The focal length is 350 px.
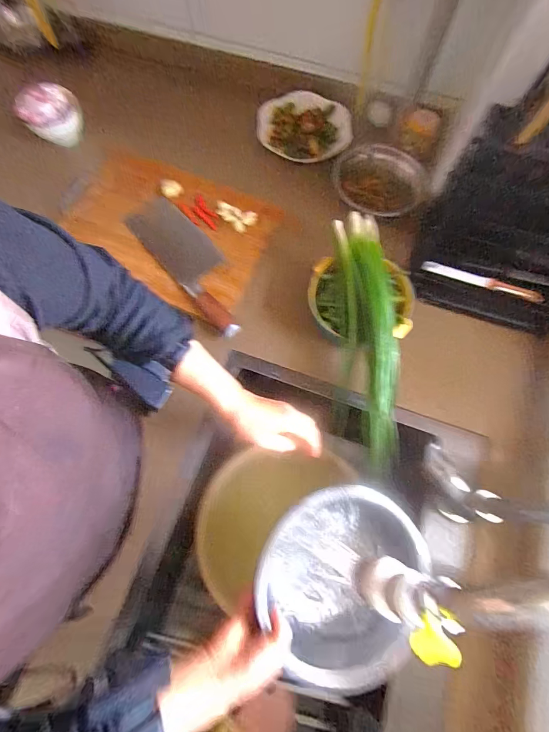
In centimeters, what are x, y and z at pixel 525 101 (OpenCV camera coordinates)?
(30.8, -32.4, 42.9)

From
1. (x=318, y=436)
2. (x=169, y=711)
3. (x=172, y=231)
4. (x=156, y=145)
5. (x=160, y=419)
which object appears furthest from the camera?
(x=156, y=145)

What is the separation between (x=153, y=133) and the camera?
3.329ft

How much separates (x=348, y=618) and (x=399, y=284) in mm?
502

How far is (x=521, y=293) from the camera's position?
0.581 metres

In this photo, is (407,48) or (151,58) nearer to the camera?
(407,48)

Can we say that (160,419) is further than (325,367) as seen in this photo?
No

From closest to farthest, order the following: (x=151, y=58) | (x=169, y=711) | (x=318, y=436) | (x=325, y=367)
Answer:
(x=169, y=711), (x=318, y=436), (x=325, y=367), (x=151, y=58)

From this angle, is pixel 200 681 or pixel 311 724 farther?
pixel 311 724

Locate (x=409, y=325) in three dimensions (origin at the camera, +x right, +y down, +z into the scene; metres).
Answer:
(0.206, -0.061, 0.533)

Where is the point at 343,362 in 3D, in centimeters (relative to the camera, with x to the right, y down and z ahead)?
(11.6, -0.6, 59.0)

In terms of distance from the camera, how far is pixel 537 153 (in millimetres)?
477

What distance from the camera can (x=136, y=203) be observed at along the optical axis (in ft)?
2.208

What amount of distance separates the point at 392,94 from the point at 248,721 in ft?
3.834

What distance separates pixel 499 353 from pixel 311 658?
22.57 inches

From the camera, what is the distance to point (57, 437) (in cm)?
24.2

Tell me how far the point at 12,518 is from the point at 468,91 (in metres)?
0.968

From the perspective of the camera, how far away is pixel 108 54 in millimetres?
864

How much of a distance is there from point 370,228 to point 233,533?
0.564 m

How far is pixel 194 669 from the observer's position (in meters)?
0.355

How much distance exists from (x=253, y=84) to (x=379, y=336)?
0.724 metres

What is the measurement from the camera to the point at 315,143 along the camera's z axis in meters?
0.717

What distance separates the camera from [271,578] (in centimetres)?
50.8
